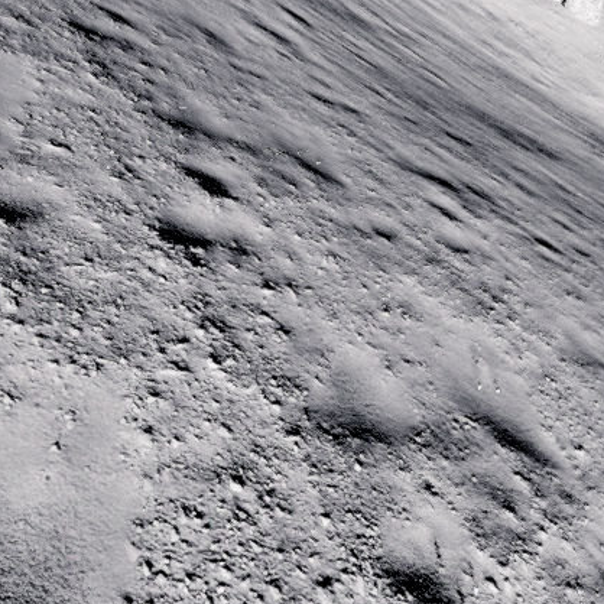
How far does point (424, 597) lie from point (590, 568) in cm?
176

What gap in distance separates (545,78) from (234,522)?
146 feet

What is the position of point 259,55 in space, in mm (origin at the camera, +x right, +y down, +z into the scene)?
(-835, -4690, 9018)

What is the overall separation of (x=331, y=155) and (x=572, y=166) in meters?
12.5

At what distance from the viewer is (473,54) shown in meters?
28.5

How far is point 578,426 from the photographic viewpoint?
496 cm

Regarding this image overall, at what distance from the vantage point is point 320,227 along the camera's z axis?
17.5 ft

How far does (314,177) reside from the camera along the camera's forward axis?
6.22 meters

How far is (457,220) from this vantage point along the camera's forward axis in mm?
7467

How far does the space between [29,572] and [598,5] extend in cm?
6750

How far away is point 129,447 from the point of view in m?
2.64

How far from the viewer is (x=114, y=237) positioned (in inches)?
148

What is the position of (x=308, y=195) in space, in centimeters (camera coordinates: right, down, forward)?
(7, -130, 576)

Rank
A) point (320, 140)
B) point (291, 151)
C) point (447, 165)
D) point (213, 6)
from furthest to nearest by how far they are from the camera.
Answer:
1. point (213, 6)
2. point (447, 165)
3. point (320, 140)
4. point (291, 151)

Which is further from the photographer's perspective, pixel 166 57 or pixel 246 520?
pixel 166 57

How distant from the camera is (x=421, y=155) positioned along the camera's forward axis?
9098 mm

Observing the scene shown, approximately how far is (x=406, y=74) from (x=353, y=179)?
991 cm

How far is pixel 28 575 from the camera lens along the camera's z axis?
2.04 meters

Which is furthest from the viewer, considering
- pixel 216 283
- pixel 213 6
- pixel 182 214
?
pixel 213 6

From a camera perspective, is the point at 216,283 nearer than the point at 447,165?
Yes

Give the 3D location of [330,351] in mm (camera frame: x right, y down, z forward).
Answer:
(235, 435, 3973)

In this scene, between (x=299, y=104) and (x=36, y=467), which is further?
(x=299, y=104)

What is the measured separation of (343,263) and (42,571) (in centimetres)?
377
